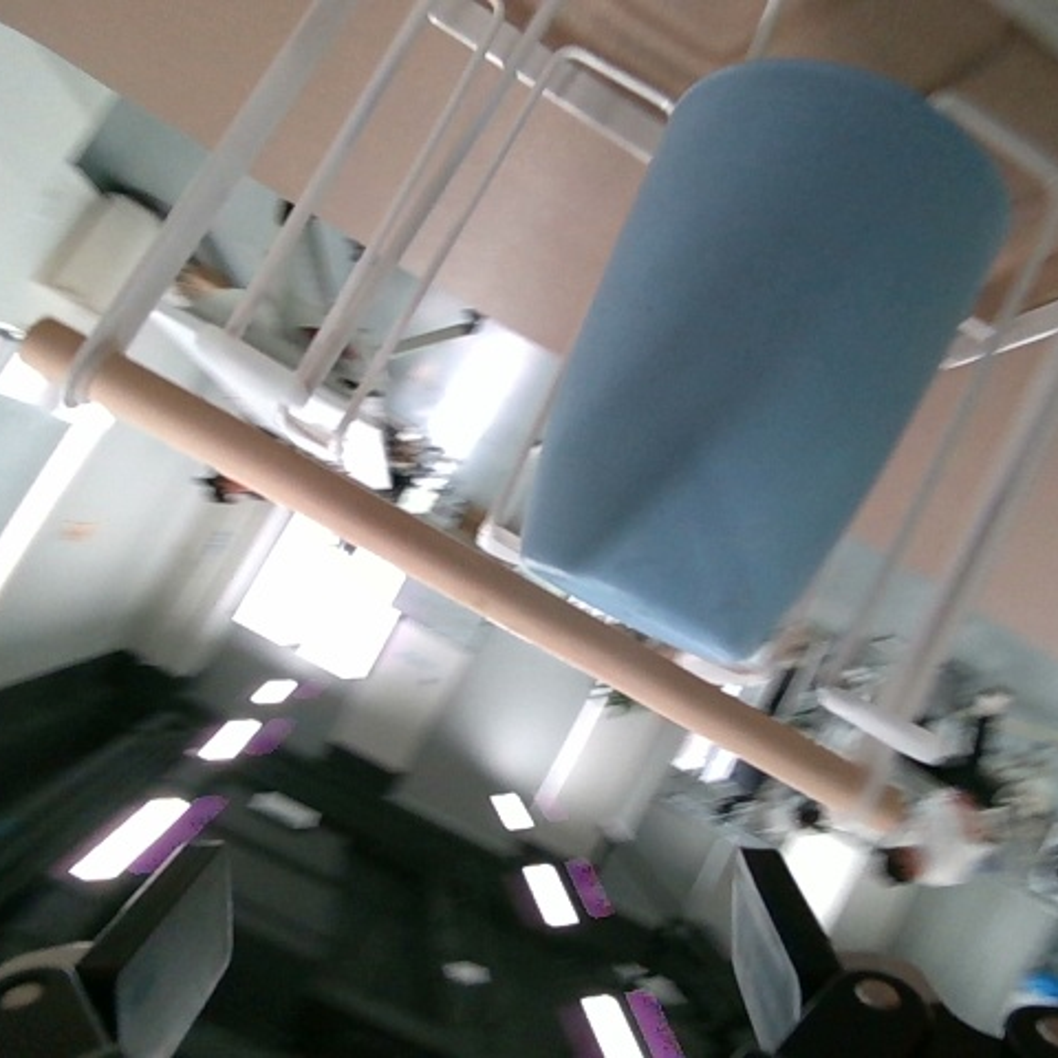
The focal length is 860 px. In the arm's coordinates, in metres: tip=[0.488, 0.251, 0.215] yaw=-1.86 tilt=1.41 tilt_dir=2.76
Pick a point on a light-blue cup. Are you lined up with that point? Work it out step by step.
Light-blue cup: at (814, 230)
Going straight down, the gripper lands at: (637, 584)
Gap right in the picture ≈ -0.003 m
Gap up in the picture ≈ 0.011 m
Picture right, in the arm's axes = (cos(yaw), sin(yaw)) = (cos(-1.86), sin(-1.86)) = (-0.285, -0.958)
Picture up, in the arm's axes = (-sin(yaw), cos(yaw)) = (0.958, -0.285)
Move = gap right * picture right + gap up * picture up = -0.003 * (-0.285, -0.958) + 0.011 * (0.958, -0.285) = (0.011, 0.000) m
Goal = tip + move = (0.488, 0.251) + (0.011, 0.000) = (0.499, 0.251) m
Length of the move = sqrt(0.011^2 + 0.000^2) = 0.011 m
Lined up (within 0.02 m)? 0.011 < 0.02, so yes
